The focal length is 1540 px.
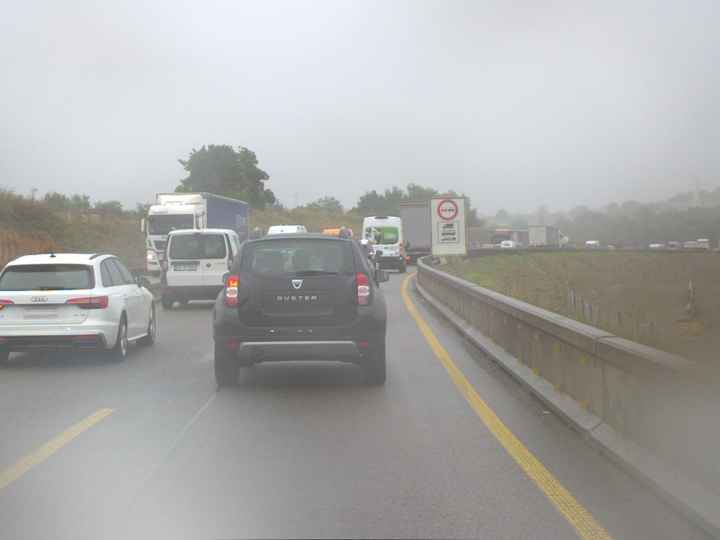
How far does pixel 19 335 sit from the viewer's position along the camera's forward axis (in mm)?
18754

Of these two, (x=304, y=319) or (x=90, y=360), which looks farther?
(x=90, y=360)

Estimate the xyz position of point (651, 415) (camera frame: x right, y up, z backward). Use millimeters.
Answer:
(1800, -891, -9542)

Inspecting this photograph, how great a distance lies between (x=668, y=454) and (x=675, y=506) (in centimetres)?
49

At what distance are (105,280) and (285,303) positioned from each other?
4.43 metres

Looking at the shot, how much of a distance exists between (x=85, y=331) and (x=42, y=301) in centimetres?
64

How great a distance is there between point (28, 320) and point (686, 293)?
11.7m

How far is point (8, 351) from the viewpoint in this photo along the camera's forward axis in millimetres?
18761

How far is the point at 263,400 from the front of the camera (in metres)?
15.3

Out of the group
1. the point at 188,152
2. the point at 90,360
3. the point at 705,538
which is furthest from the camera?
the point at 90,360

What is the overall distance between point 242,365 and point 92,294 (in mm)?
4005

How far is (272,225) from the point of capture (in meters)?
15.4

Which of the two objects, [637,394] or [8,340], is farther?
[8,340]

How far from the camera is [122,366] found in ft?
61.9

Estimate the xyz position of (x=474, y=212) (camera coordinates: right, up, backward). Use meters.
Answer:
(3.92, 1.95, -52.85)

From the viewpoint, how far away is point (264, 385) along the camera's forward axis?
608 inches

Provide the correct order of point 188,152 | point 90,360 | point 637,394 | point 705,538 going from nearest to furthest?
point 705,538
point 637,394
point 188,152
point 90,360

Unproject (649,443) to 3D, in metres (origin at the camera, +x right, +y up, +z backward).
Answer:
(1.85, -1.10, -9.87)

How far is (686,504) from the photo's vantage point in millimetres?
8210

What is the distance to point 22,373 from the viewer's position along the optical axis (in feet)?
60.7

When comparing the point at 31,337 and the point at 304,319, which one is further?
the point at 31,337

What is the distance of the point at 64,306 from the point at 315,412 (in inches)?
189

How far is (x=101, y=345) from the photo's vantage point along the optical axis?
18818mm
